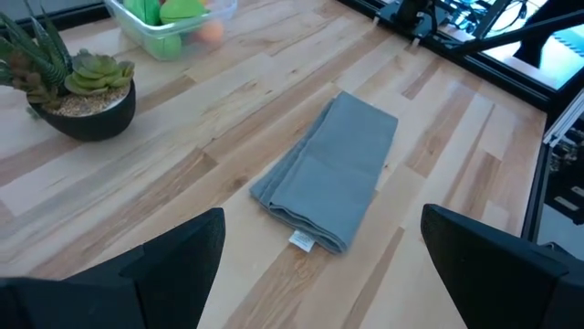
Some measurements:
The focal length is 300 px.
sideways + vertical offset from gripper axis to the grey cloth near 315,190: Right 1.3cm; down 9.1cm.
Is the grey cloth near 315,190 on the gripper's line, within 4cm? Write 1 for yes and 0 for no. 0
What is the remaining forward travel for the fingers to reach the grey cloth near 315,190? 22.7cm.
